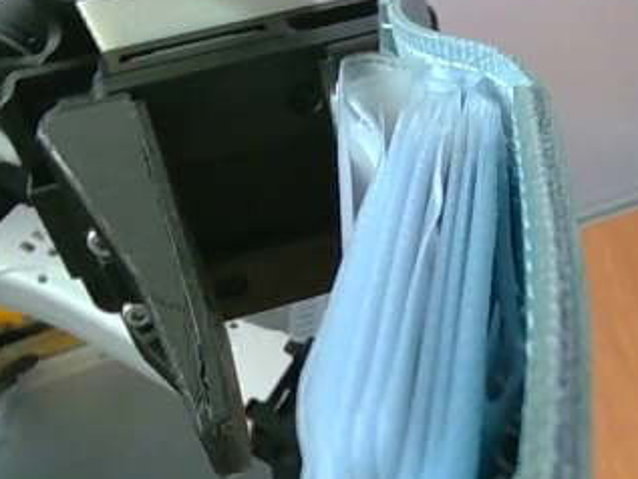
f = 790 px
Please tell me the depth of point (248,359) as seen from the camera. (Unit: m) The camera is 0.478 meters from point (248,359).
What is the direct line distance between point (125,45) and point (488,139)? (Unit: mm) Just about 128 millimeters.
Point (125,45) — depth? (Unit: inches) Depth: 7.6 inches.
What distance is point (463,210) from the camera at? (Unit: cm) I'd estimate 7.7 centimeters.
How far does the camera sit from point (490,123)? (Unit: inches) Point (490,123) sits about 3.4 inches away.
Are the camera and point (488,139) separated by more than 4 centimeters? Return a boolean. true
